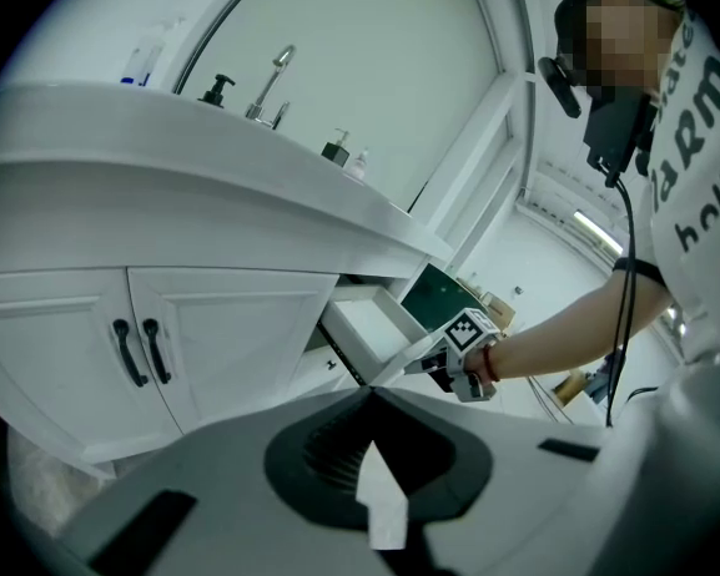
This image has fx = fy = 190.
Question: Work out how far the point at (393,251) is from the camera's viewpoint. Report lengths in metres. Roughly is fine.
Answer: Around 0.39 m

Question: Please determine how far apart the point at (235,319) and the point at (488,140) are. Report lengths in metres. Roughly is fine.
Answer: Around 1.92 m

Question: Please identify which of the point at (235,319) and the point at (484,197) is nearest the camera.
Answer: The point at (235,319)

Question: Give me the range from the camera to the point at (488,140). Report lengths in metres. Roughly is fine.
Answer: Around 1.10 m

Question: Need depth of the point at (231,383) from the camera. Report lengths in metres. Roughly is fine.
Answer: Around 0.29 m

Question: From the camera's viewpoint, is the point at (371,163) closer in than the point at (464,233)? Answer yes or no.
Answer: Yes

